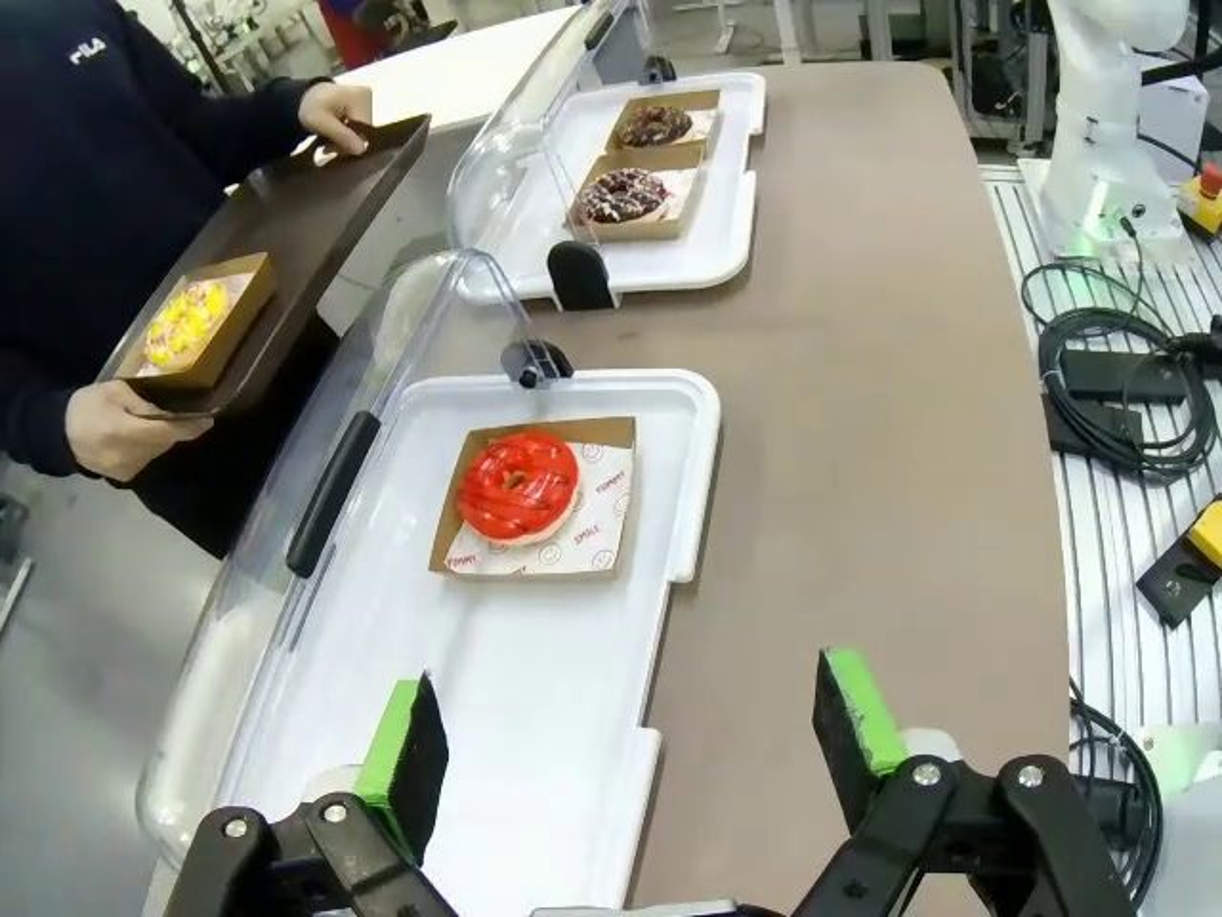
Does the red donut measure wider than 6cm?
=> yes
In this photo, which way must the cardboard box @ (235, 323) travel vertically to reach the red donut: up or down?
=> down
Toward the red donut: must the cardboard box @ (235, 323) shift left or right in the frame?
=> right
